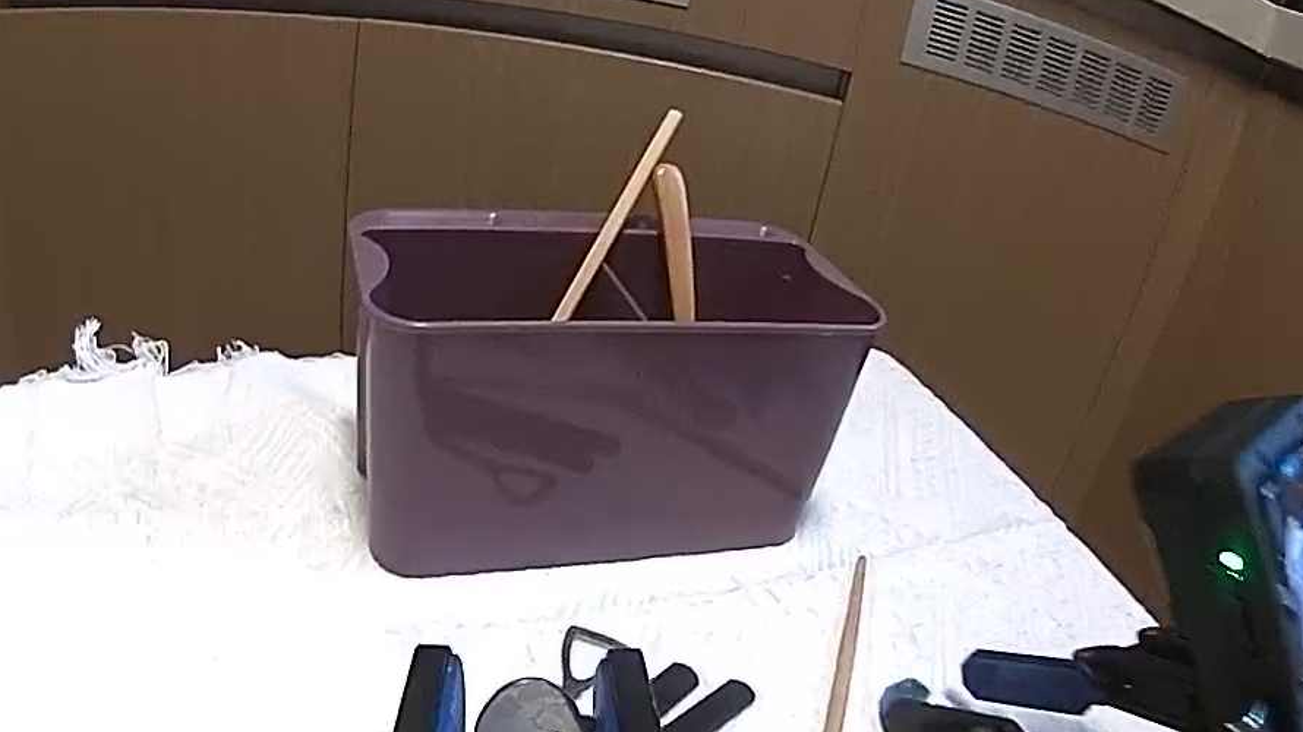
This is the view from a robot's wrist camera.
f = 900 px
> Compute the depth of the purple utensil bin at (517, 441) in camera coordinates. Answer in a sentence.
That's 30cm.
> Please work out how wide the purple utensil bin at (517, 441) is. Tell me briefly.
Maybe 12cm.
> What's the z-distance of the chopstick at (590, 249) from the camera? Tell me briefly.
About 35cm.
